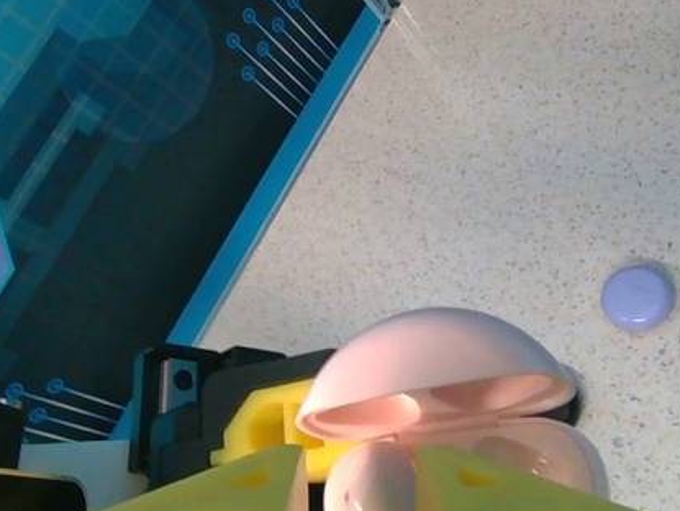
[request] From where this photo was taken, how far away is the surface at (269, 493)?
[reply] 7.5 centimeters
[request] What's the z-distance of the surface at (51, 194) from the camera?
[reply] 67.0 centimeters
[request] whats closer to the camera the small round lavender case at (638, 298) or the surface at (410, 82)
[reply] the small round lavender case at (638, 298)
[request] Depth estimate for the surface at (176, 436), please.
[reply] 17.8 centimeters
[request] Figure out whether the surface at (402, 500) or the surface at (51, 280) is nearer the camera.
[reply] the surface at (402, 500)
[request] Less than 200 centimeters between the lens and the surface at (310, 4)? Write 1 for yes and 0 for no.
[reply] 1
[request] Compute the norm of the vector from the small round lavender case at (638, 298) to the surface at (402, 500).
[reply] 40.3 centimeters
